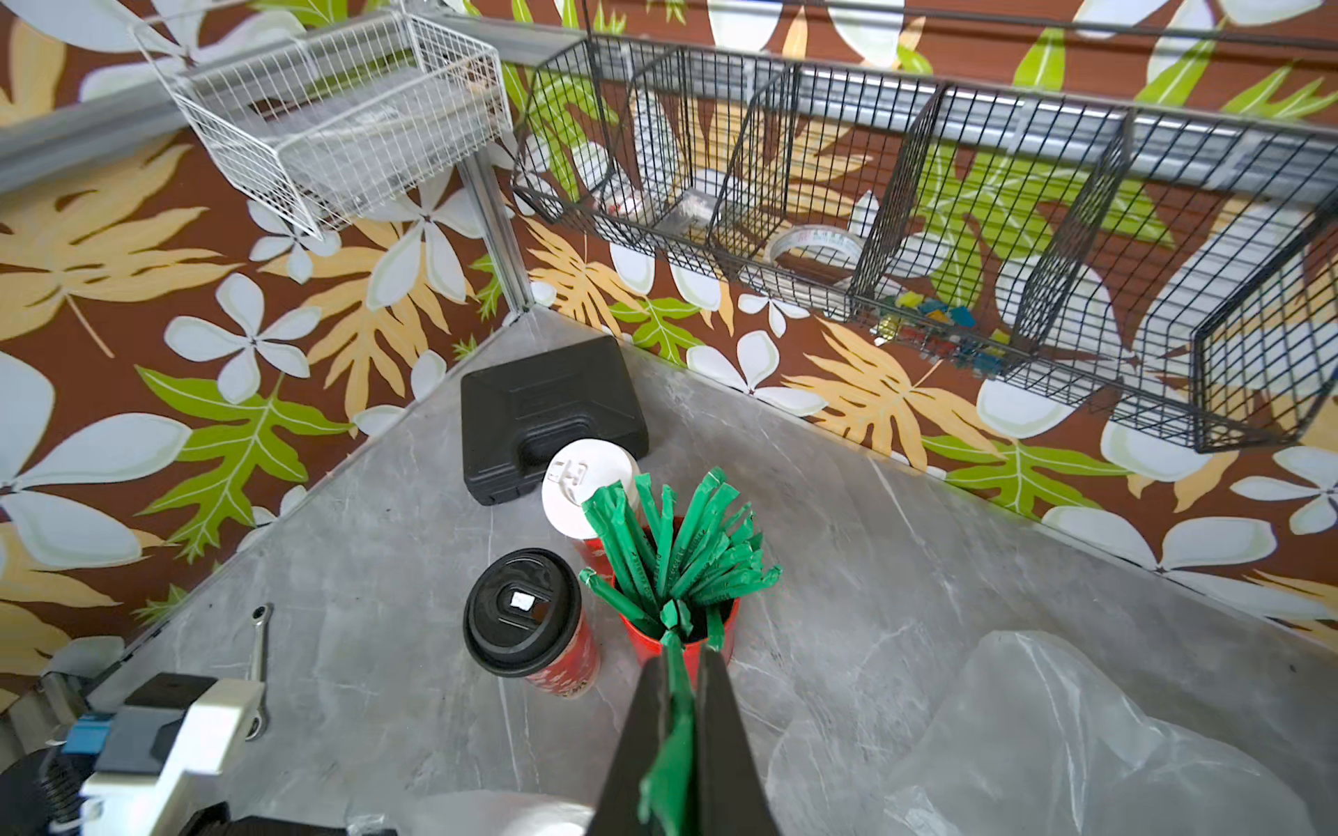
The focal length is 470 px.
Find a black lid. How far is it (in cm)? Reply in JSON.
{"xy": [523, 605], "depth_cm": 35.2}
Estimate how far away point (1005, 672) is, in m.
0.415
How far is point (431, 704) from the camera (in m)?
0.479
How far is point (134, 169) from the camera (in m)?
0.437
